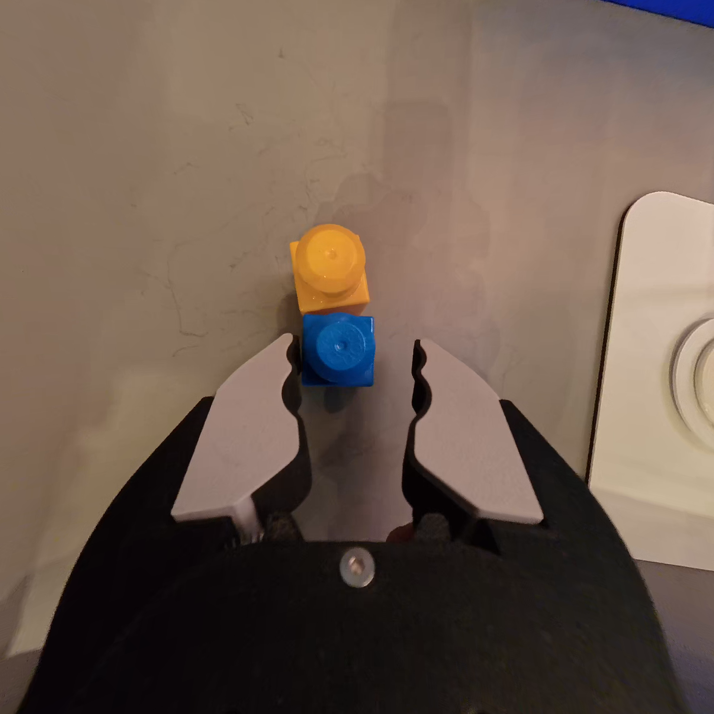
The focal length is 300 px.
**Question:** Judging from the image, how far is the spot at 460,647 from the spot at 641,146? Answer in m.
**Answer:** Around 0.292 meters

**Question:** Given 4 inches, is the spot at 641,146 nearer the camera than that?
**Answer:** No

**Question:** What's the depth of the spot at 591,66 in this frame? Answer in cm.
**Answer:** Around 19.5 centimeters

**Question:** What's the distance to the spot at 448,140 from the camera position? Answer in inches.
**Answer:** Around 7.2 inches

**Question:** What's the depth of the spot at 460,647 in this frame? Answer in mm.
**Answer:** Around 42 millimeters

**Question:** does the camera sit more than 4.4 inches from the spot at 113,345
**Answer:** Yes

